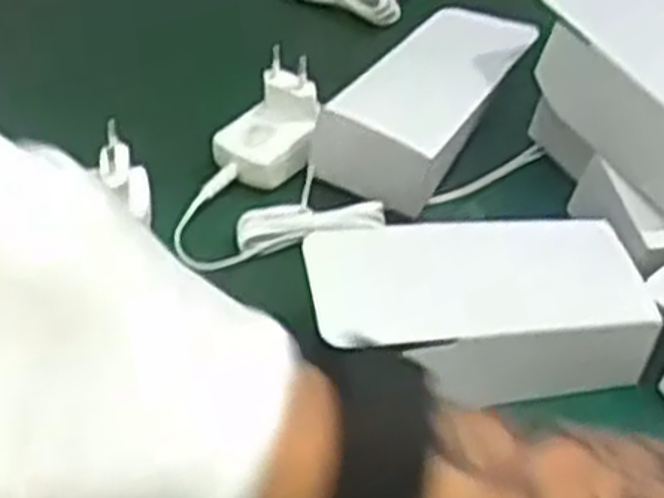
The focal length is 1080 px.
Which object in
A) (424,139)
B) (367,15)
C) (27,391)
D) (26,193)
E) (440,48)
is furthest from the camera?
(367,15)

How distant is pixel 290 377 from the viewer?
24.1 cm

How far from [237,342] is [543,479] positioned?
0.251 ft

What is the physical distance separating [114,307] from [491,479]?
93mm

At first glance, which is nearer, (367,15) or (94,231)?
(94,231)

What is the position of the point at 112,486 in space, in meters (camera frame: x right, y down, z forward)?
(-0.044, 0.048, 0.215)

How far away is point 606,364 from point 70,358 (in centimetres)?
33.6

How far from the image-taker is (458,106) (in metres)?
0.577

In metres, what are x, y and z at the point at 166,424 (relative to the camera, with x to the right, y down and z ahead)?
(-0.034, 0.036, 0.217)

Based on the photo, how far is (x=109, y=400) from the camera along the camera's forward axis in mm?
213

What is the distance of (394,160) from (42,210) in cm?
32.6

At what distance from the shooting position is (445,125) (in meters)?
0.565

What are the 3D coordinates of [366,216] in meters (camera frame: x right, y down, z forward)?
(0.017, -0.016, 0.550)

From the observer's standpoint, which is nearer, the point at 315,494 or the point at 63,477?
the point at 63,477

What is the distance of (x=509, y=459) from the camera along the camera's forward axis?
0.819 feet

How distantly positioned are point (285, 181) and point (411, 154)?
2.91 inches

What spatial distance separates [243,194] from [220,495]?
0.356m

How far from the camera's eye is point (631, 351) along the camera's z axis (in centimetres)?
48.6

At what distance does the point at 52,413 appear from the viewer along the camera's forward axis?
0.209 metres

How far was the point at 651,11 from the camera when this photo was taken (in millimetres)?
570

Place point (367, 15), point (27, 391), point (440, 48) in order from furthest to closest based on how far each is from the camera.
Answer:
point (367, 15), point (440, 48), point (27, 391)

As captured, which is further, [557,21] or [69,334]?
[557,21]

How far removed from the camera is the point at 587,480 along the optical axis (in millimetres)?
254
